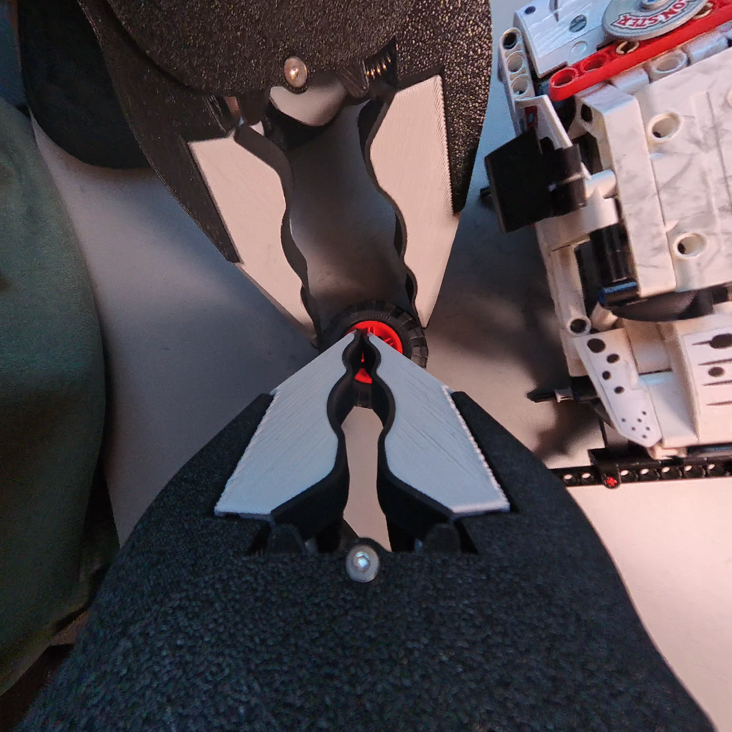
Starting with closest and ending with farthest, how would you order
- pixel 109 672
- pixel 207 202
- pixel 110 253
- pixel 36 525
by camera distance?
1. pixel 109 672
2. pixel 207 202
3. pixel 36 525
4. pixel 110 253

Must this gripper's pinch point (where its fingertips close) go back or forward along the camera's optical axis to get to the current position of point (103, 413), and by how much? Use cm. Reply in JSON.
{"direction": "forward", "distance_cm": 2.9}

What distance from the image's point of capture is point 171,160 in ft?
0.309

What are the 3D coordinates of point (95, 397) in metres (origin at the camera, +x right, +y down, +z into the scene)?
(-0.156, 0.018, 0.177)

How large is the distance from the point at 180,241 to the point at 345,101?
13.0 cm

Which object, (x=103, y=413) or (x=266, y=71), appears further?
(x=103, y=413)

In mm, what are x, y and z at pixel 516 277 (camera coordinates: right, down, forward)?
(84, -50, 172)

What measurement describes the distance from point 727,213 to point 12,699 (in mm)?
509

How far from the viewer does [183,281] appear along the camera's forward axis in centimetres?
18.4

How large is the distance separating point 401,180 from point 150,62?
0.238ft

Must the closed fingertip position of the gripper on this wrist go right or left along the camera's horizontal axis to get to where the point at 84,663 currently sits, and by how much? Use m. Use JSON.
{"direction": "left", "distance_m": 0.041}

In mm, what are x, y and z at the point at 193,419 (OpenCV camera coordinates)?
(-104, 32, 185)

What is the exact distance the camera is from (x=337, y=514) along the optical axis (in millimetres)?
77

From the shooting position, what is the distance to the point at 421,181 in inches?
4.10

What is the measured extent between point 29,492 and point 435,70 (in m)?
0.248

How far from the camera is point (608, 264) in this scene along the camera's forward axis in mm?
91

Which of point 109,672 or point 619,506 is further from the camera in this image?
point 619,506

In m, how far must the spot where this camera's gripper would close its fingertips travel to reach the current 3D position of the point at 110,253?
0.167

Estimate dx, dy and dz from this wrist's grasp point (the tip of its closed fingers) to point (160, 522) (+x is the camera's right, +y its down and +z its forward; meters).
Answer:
(-0.041, 0.046, -0.091)

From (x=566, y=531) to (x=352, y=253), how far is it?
0.160 m

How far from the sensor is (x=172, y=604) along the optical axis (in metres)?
0.047

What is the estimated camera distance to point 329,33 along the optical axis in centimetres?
7.4

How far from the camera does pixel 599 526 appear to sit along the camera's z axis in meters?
0.171

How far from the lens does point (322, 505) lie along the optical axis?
0.069m

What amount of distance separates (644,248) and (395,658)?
0.114 metres

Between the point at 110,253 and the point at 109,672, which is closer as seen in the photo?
the point at 109,672

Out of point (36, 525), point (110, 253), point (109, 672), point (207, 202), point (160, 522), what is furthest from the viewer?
point (110, 253)
